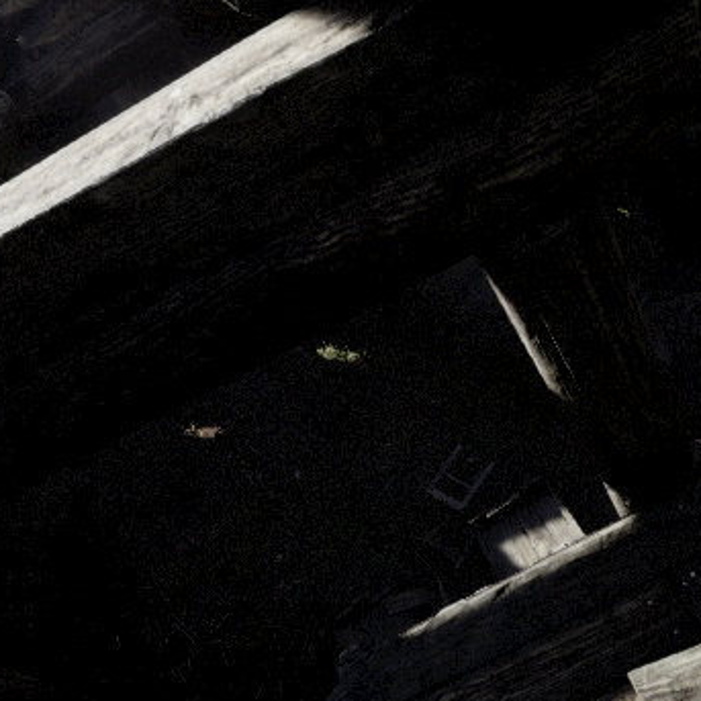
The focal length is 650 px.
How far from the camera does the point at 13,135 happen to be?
170 inches

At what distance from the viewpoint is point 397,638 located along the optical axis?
3921 millimetres

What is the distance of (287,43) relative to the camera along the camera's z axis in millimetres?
2123

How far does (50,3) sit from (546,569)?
5364 millimetres

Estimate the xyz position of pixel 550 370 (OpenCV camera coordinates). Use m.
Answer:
(0.95, 0.10, 2.91)

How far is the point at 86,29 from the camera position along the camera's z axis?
558 centimetres

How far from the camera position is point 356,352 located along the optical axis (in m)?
10.00

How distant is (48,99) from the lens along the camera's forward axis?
578cm

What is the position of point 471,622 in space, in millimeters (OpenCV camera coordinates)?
(745, 1651, 3748)

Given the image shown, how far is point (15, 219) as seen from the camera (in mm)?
2220

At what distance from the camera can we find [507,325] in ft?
28.6

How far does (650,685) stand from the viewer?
2903mm

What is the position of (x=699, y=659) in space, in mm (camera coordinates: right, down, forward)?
(1738, 1538, 2875)
